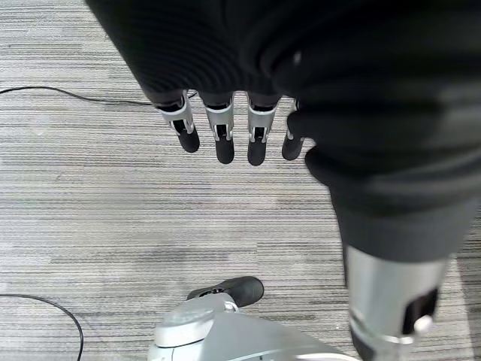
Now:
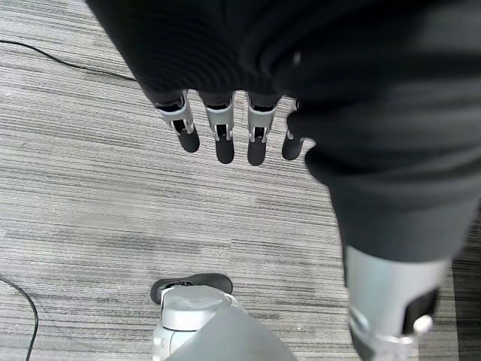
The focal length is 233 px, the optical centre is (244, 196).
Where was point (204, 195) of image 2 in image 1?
[225, 203]
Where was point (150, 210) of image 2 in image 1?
[176, 223]
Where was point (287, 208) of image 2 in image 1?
[309, 206]
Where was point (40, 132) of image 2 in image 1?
[71, 164]
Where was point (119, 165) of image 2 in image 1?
[144, 184]
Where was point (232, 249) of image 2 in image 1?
[259, 252]
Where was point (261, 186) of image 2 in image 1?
[280, 187]
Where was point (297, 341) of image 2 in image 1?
[337, 340]
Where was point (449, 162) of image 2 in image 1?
on the gripper
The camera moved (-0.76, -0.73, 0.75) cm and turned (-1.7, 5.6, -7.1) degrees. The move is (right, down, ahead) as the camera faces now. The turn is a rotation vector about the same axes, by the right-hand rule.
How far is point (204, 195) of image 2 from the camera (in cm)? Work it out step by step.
Same point in image 1: (225, 203)
Lens distortion: small
Without the rotation = (225, 203) rotated by (1.7, -5.6, 7.1) degrees = (202, 192)
Parallax in y = 192 - 195 = -3 px, too small to triangulate
Depth by eye ≈ 59.6 cm
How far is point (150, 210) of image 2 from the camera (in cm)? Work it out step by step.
Same point in image 1: (176, 223)
Lens distortion: small
Without the rotation = (176, 223) rotated by (1.7, -5.6, 7.1) degrees = (148, 207)
Parallax in y = 207 - 210 = -3 px, too small to triangulate
Depth by eye ≈ 56.4 cm
